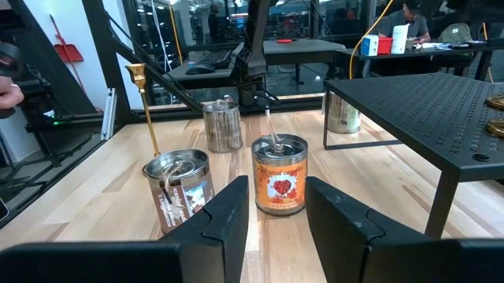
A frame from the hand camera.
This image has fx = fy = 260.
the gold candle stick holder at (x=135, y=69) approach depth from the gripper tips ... 325 millimeters
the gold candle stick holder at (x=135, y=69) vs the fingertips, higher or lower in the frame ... higher
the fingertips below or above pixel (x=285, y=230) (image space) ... above
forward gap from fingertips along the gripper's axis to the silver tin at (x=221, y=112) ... 405 millimeters
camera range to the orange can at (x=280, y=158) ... 312 millimeters
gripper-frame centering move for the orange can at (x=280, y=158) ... 18 millimeters right, 71 millimeters down
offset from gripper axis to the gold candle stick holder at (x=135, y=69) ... 204 millimeters left, 23 millimeters up
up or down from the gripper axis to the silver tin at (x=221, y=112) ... down
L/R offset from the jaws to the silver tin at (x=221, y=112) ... 81 millimeters left
